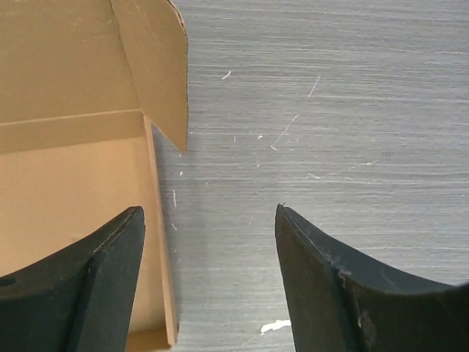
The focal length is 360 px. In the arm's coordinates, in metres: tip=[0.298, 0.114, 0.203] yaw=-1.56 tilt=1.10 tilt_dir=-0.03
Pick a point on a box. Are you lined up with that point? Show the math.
Box: pixel (56, 44)
Going straight down, the gripper lands at: (193, 232)
Offset right in the image: about -0.084 m
Offset up in the image: about 0.100 m
Image right, in the arm's axes = (cos(yaw), sin(yaw)) = (cos(-1.56), sin(-1.56)) = (0.011, -1.000)
Image up, in the arm's axes = (-sin(yaw), cos(yaw)) = (1.000, 0.011)
Move = offset right * image right + offset up * image up = -0.084 * (0.011, -1.000) + 0.100 * (1.000, 0.011) = (0.099, 0.085) m
Goal = tip + move = (0.298, 0.114) + (0.099, 0.085) = (0.397, 0.199) m
Length of the move = sqrt(0.099^2 + 0.085^2) = 0.130 m
Lined up (within 0.02 m)? 0.130 >= 0.02, so no
